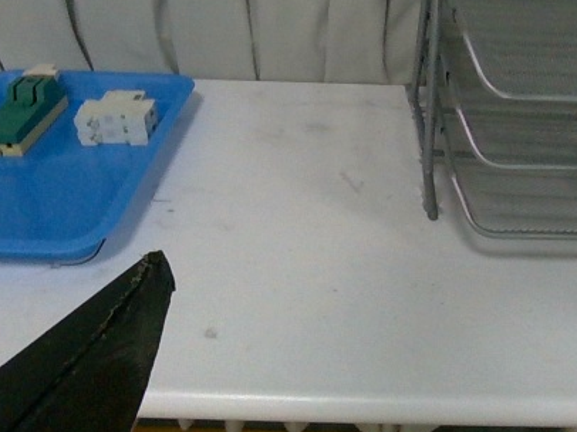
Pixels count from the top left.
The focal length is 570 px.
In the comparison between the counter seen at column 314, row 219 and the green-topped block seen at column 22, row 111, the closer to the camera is the counter.
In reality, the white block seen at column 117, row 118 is 86 millimeters wide.
